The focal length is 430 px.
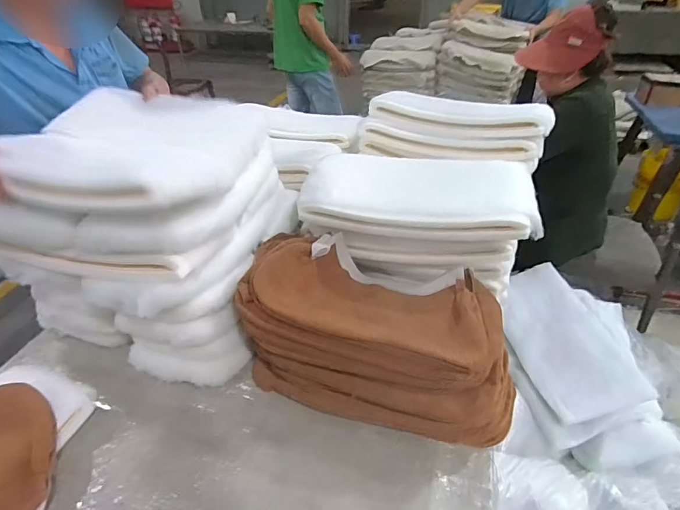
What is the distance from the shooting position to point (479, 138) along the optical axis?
106.6 centimetres

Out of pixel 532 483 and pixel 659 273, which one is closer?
pixel 532 483

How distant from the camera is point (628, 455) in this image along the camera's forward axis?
110.1cm

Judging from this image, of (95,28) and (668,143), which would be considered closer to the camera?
(95,28)

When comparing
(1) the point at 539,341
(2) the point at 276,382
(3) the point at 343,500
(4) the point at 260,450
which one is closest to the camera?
(3) the point at 343,500

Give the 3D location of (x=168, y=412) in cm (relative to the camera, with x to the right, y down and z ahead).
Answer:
(-33.2, 30.3, 82.7)

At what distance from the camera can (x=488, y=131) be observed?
1050mm

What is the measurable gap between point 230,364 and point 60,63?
0.796 m

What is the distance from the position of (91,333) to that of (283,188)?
1.723ft

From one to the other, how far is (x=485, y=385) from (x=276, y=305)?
0.390m

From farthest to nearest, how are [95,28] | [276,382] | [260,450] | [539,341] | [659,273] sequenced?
[659,273] → [539,341] → [95,28] → [276,382] → [260,450]

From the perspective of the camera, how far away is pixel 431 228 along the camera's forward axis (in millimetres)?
862

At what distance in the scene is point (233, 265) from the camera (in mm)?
822

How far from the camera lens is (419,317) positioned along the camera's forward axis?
0.803 meters

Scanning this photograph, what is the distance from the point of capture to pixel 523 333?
133.6 cm

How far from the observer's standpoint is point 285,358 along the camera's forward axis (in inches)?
30.76

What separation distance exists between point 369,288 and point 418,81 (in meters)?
1.861

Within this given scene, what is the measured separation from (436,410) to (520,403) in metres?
0.601

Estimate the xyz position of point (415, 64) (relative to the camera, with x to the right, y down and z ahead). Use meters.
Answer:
(0.414, -1.051, 2.364)

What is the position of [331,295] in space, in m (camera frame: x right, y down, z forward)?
(-0.018, 0.082, 0.864)

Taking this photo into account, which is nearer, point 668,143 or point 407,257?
point 407,257

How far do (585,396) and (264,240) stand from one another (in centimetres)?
92.6

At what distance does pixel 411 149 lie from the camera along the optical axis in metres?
1.156
